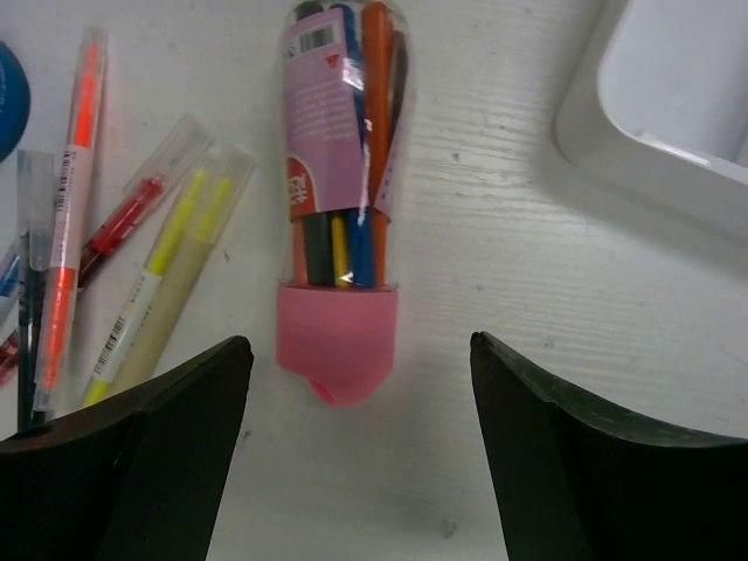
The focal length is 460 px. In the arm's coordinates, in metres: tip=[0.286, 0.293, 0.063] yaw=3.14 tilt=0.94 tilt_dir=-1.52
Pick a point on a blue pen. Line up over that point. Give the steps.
Blue pen: pixel (8, 265)
Going straight down, the gripper lands at: (360, 343)
Gap right in the picture ≈ -0.150 m
Gap up in the picture ≈ 0.032 m
Picture right, in the arm's axes = (cos(yaw), sin(yaw)) = (cos(3.14), sin(3.14)) = (-1.000, 0.002)
Picture up, in the arm's axes = (-sin(yaw), cos(yaw)) = (-0.002, -1.000)
Move = gap right × picture right + gap up × picture up = -0.150 × (-1.000, 0.002) + 0.032 × (-0.002, -1.000) = (0.150, -0.032) m
Goal = tip + move = (0.286, 0.293) + (0.150, -0.032) = (0.436, 0.261) m
Distance to move = √(0.150² + (-0.032)²) = 0.153 m
Lined up to begin with (within 0.02 m)? 0.153 ≥ 0.02, so no
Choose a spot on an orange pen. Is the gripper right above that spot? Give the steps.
Orange pen: pixel (71, 203)
Going straight down, the gripper lands at: (360, 343)
Gap right in the picture ≈ -0.115 m
Gap up in the picture ≈ 0.054 m
Picture right, in the arm's axes = (cos(yaw), sin(yaw)) = (cos(3.14), sin(3.14)) = (-1.000, 0.002)
Picture up, in the arm's axes = (-sin(yaw), cos(yaw)) = (-0.002, -1.000)
Move = gap right × picture right + gap up × picture up = -0.115 × (-1.000, 0.002) + 0.054 × (-0.002, -1.000) = (0.115, -0.054) m
Goal = tip + move = (0.286, 0.293) + (0.115, -0.054) = (0.401, 0.239) m
Distance to move = √(0.115² + (-0.054)²) = 0.127 m
Lined up (within 0.02 m)? 0.127 ≥ 0.02, so no
